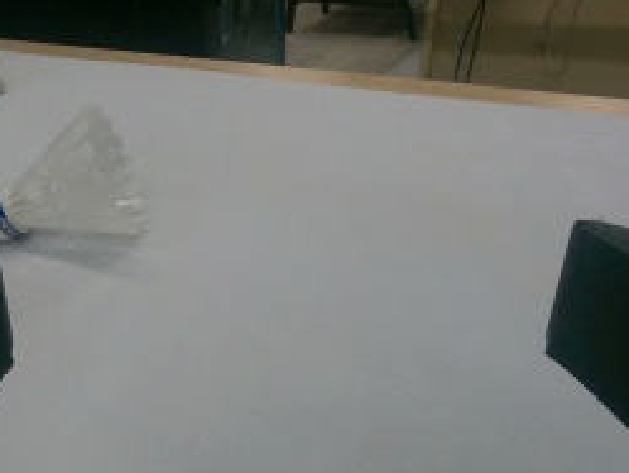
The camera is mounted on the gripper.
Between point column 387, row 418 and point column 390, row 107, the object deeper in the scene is point column 390, row 107.
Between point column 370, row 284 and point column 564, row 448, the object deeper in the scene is point column 370, row 284.
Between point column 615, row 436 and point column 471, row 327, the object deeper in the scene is point column 471, row 327.
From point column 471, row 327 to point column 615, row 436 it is 5.5 cm.
